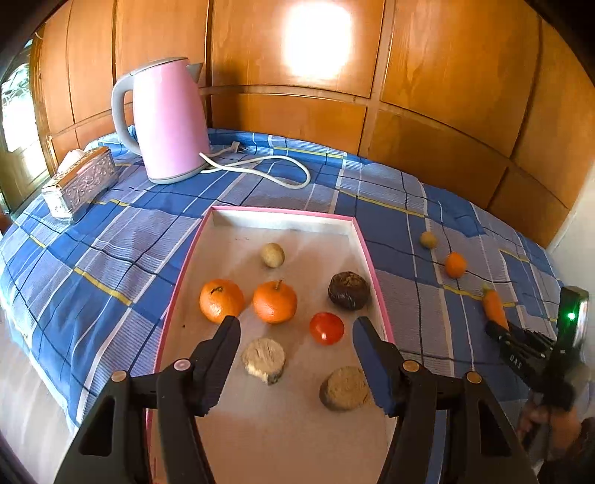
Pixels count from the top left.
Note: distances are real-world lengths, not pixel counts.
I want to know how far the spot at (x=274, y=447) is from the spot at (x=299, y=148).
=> Roughly 53 cm in a straight line.
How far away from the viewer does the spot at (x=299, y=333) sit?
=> That's 20 cm.
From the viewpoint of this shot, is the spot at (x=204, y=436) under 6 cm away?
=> no
